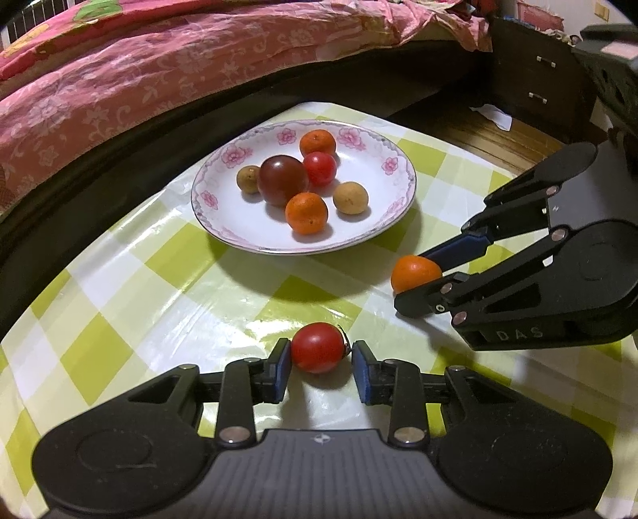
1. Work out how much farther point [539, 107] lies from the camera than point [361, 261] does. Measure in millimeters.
683 mm
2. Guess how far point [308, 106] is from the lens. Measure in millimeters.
356 mm
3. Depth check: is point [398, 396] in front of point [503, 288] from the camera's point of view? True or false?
true
